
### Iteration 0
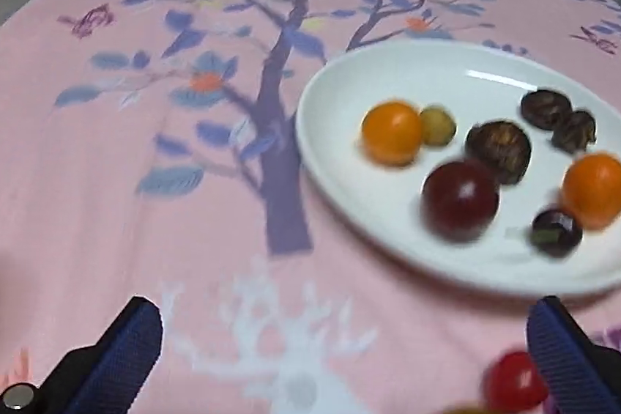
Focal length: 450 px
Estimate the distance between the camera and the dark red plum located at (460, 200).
22.1 cm
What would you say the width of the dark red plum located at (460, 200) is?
4.0 cm

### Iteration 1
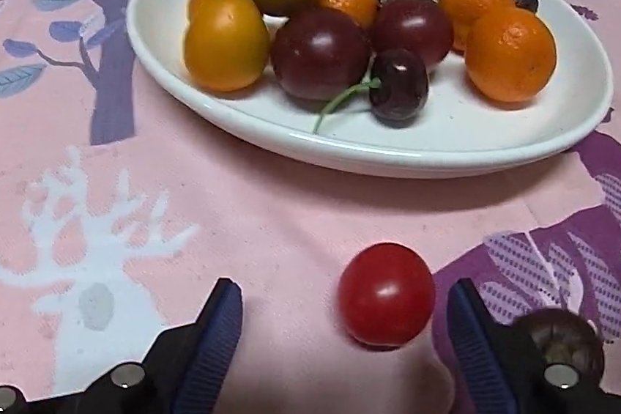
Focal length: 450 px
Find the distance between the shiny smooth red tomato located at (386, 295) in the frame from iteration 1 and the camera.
12.3 cm
